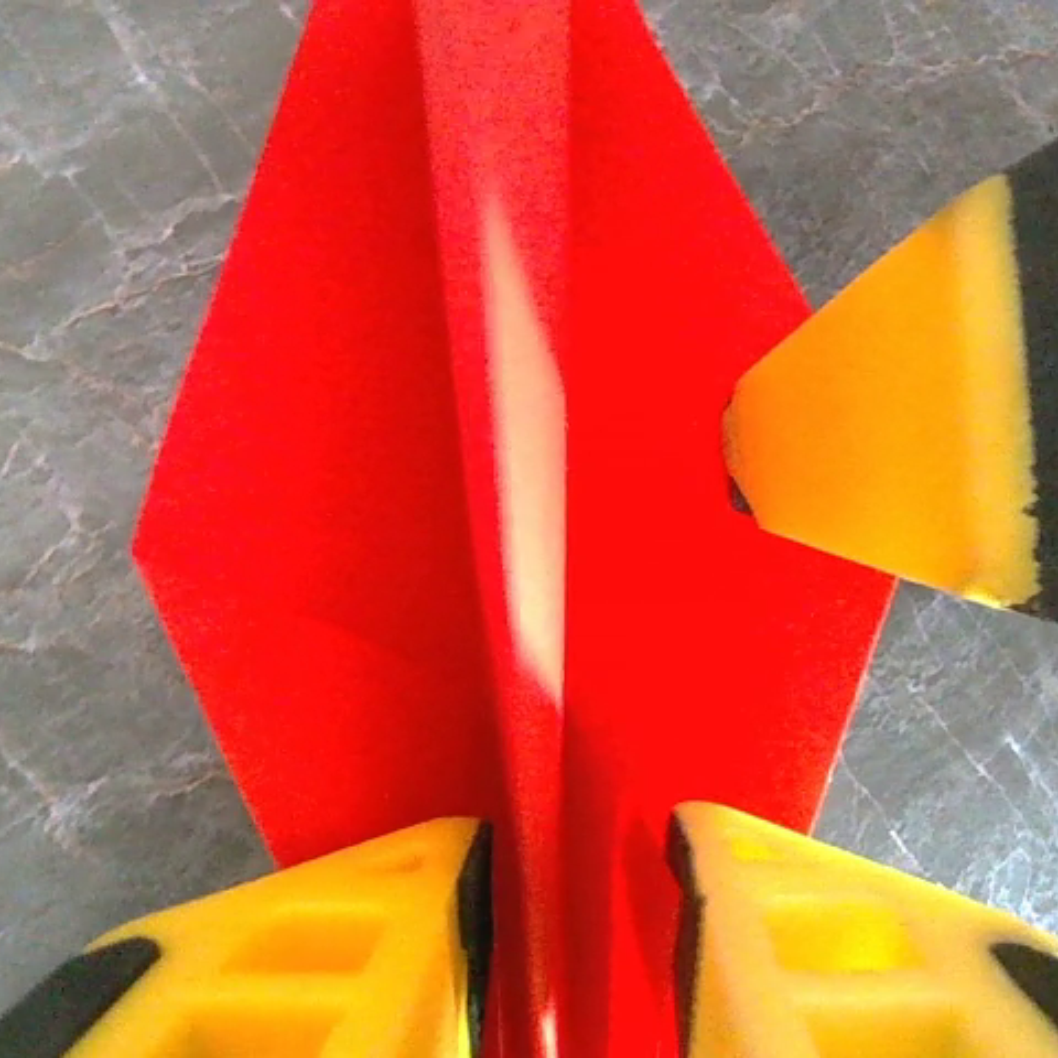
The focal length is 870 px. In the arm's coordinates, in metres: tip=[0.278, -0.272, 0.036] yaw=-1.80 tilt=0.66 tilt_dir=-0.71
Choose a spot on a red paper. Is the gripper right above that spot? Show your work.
Red paper: pixel (501, 292)
Going straight down, the gripper lands at: (558, 841)
Offset right in the picture ≈ -0.005 m
Offset up in the picture ≈ 0.066 m
Picture right, in the arm's axes = (cos(yaw), sin(yaw)) = (cos(-1.80), sin(-1.80)) = (-0.227, -0.974)
Picture up, in the arm's axes = (-sin(yaw), cos(yaw)) = (0.974, -0.227)
Move = offset right × picture right + offset up × picture up = -0.005 × (-0.227, -0.974) + 0.066 × (0.974, -0.227) = (0.065, -0.010) m
New position = tip + move = (0.278, -0.272) + (0.065, -0.010) = (0.343, -0.282) m
Length of the move = √(0.065² + (-0.010)²) = 0.066 m
Lined up (within 0.02 m)? 0.066 ≥ 0.02, so no
